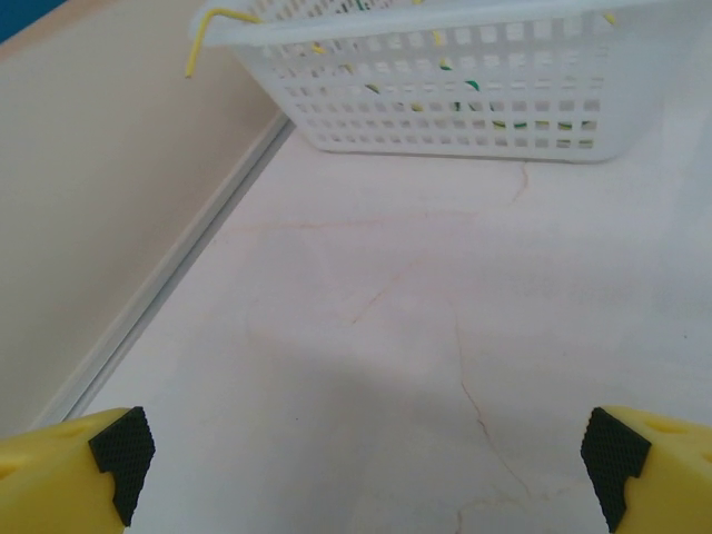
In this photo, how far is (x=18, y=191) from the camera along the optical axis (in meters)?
0.249

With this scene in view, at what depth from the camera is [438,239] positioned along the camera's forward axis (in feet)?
0.762

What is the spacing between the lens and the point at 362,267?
235 millimetres

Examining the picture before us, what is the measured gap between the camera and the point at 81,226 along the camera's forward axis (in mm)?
283

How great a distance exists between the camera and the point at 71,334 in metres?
0.283

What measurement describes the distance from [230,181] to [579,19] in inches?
10.81

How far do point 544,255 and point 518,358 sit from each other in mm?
57

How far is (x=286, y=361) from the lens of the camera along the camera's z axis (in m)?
0.211

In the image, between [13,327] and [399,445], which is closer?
[399,445]

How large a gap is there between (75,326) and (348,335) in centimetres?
19.5

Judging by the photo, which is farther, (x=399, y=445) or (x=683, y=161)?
(x=683, y=161)

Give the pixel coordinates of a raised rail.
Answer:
[168, 289]

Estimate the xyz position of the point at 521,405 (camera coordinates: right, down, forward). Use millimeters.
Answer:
(64, 54, 169)

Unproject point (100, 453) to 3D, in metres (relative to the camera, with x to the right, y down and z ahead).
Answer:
(-0.047, 0.034, 0.079)

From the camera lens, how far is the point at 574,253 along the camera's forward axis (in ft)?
0.672

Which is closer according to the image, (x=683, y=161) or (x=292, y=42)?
(x=292, y=42)

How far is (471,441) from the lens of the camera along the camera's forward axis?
0.166 meters

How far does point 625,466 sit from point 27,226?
0.306 m
